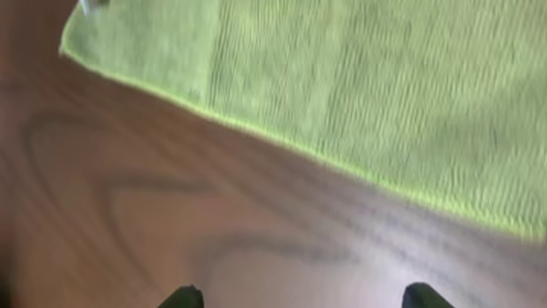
depth of the point at (137, 269)	30 centimeters
distance from camera to the point at (209, 278)	26 centimeters
more distant of the point at (104, 269) / the point at (479, 11)	the point at (104, 269)
the point at (322, 16) or the point at (40, 67) farther away	the point at (40, 67)
line length the point at (104, 269) to the point at (322, 16)	22 centimeters
the point at (221, 231) distance from viewpoint	25 centimeters
